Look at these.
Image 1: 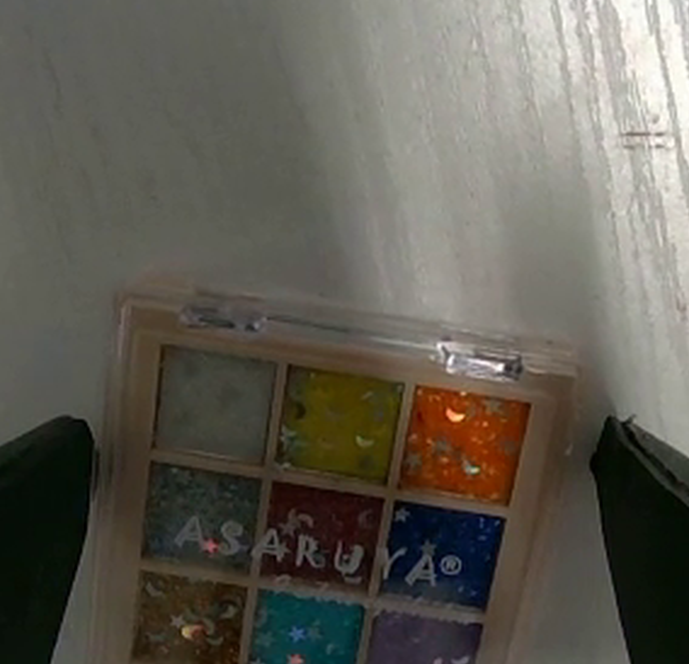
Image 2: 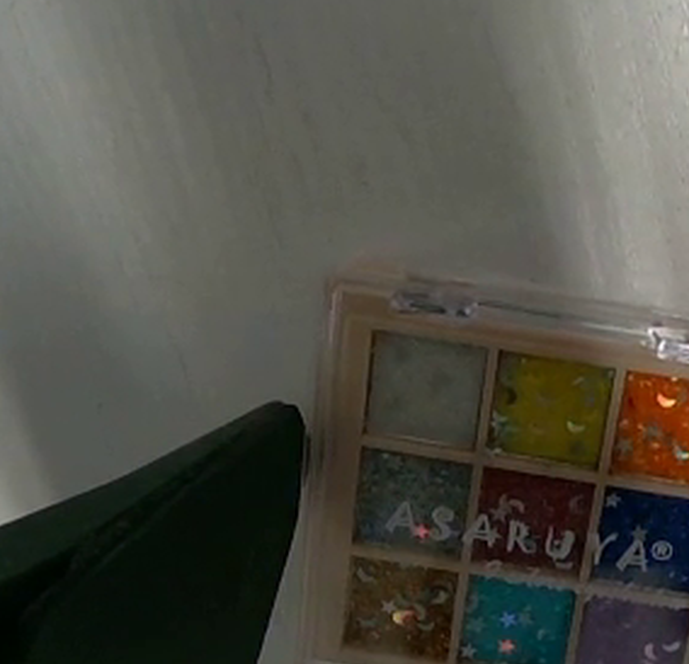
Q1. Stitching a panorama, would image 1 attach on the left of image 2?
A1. no

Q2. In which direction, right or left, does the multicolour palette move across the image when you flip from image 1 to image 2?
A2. right

